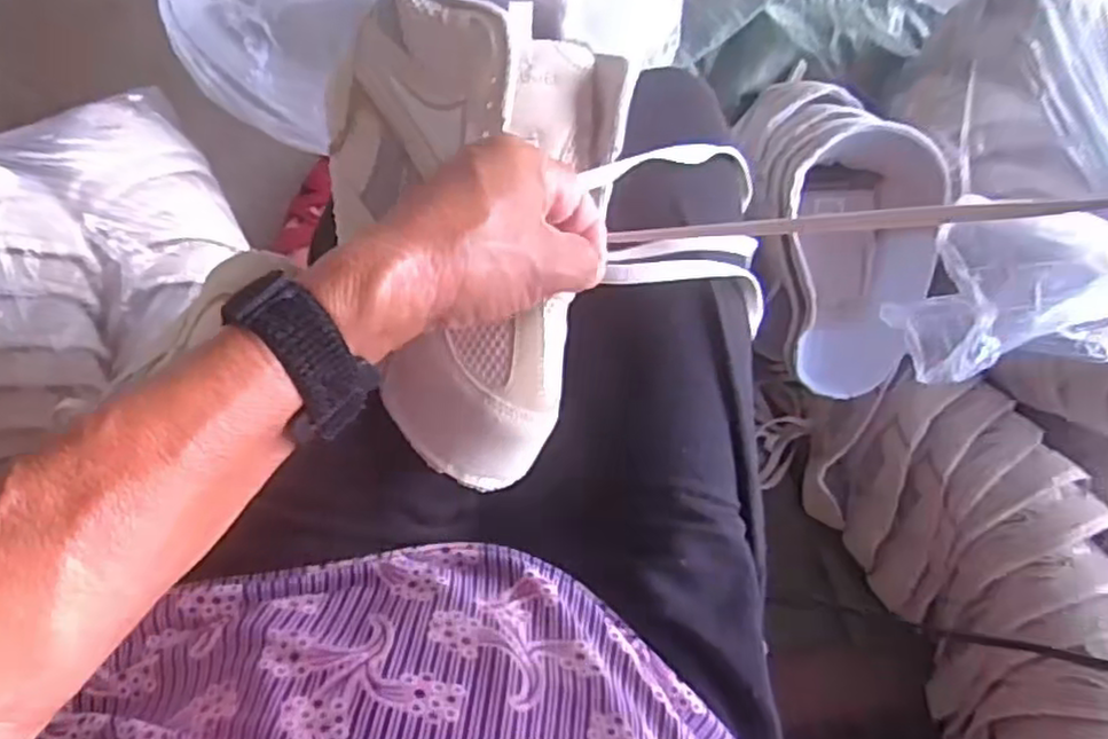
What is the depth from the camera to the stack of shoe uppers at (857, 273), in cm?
72.3
